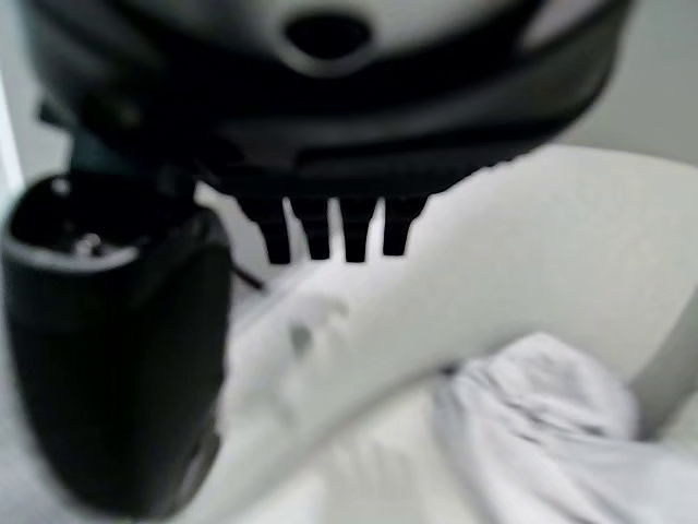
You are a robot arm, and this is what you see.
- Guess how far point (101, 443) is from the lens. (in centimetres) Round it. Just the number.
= 7
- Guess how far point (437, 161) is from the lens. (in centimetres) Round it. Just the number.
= 6
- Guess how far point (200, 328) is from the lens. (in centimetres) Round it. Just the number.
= 7
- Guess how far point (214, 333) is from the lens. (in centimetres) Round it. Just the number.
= 7
